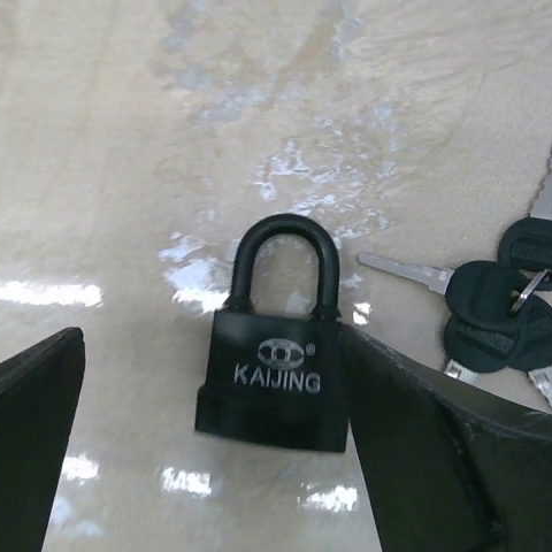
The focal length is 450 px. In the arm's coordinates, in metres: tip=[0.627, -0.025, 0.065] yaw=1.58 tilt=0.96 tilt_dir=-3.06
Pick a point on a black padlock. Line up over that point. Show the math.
Black padlock: at (274, 368)
Where the gripper would land: (216, 335)
Gap right in the picture ≈ 0.022 m
Gap up in the picture ≈ -0.011 m
Picture right, in the arm's axes = (cos(yaw), sin(yaw)) = (cos(1.58), sin(1.58)) = (-0.009, 1.000)
Picture up, in the arm's axes = (-sin(yaw), cos(yaw)) = (-1.000, -0.009)
Move = gap right × picture right + gap up × picture up = 0.022 × (-0.009, 1.000) + (-0.011) × (-1.000, -0.009) = (0.011, 0.022) m
Goal = tip + move = (0.627, -0.025) + (0.011, 0.022) = (0.638, -0.003) m
Length of the move = √(0.011² + 0.022²) = 0.025 m
Already lined up (within 0.02 m)? 0.025 ≥ 0.02, so no
